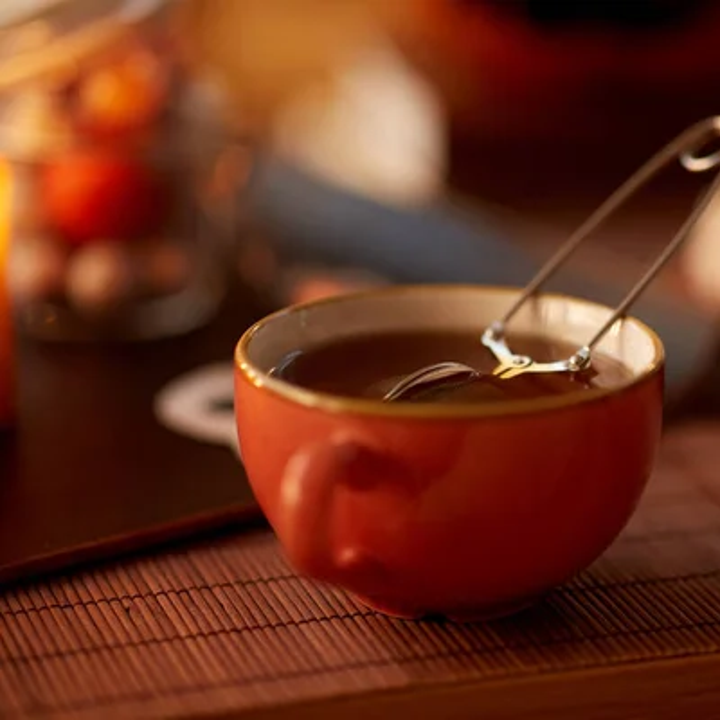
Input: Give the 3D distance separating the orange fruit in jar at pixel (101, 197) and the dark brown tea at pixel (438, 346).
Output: 21.6 cm
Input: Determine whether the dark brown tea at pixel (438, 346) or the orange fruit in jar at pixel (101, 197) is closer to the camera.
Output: the dark brown tea
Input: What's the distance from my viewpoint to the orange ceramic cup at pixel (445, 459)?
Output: 47.0 cm
